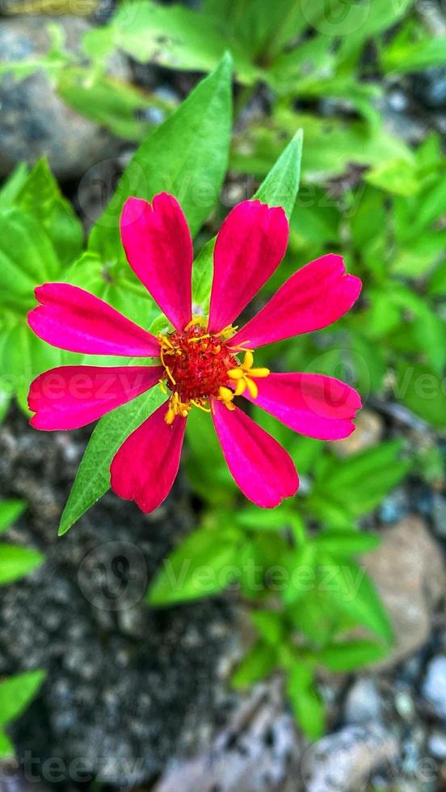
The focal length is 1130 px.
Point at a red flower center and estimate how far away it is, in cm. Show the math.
Pixel: (195, 363)
Edges: (177, 330), (216, 396)
Size in the image = √((216 − 177)² + (396 − 330)²) = 77 px
Real size ≈ 1.4 cm
Depth = focal length × real size / size in the image = 1130 × 1.4 / 77 = 20.5 cm
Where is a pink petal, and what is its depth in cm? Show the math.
Pixel: (161, 252)
Edges: (154, 163), (183, 328)
Size in the image = √((183 − 154)² + (328 − 163)²) = 168 px
Real size ≈ 2.9 cm
Depth = focal length × real size / size in the image = 1130 × 2.9 / 168 = 19.5 cm
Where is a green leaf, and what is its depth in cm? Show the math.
Pixel: (178, 162)
Edges: (103, 259), (229, 56)
Size in the image = √((229 − 103)² + (259 − 56)²) = 239 px
Real size ≈ 4.7 cm
Depth = focal length × real size / size in the image = 1130 × 4.7 / 239 = 22.2 cm
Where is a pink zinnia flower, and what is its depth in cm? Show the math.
Pixel: (198, 351)
Edges: (31, 387), (353, 302)
Size in the image = √((353 − 31)² + (387 − 302)²) = 333 px
Real size ≈ 5.9 cm
Depth = focal length × real size / size in the image = 1130 × 5.9 / 333 = 20.0 cm
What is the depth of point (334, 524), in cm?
31.4
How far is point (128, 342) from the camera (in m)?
0.203
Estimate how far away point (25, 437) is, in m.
0.317
